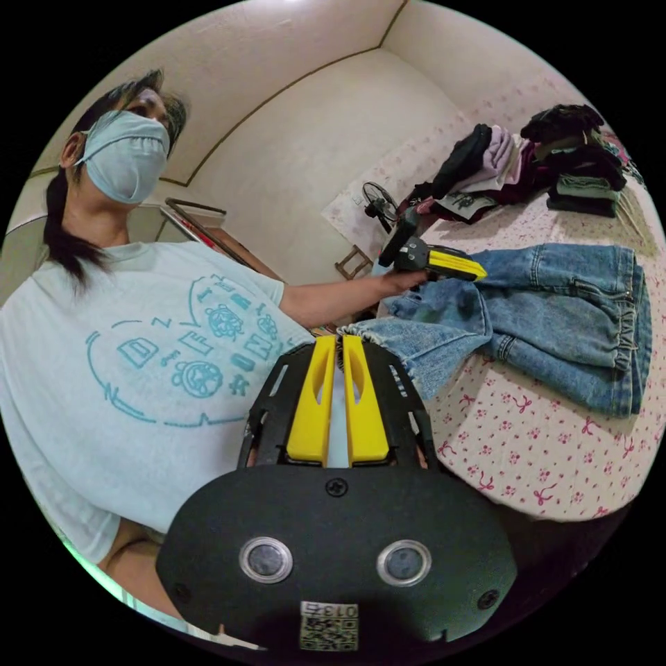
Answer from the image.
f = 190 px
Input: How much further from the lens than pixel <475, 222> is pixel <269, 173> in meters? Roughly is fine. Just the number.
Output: 1.1
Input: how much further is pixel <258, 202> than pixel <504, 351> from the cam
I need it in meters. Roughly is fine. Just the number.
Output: 1.6
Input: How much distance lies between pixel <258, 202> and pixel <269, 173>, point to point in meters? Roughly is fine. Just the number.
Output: 0.4
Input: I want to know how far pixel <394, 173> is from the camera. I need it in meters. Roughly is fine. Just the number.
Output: 1.8
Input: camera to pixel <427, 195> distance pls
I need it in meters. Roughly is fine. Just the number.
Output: 1.6
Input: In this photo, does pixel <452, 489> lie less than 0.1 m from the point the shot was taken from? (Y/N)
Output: Y
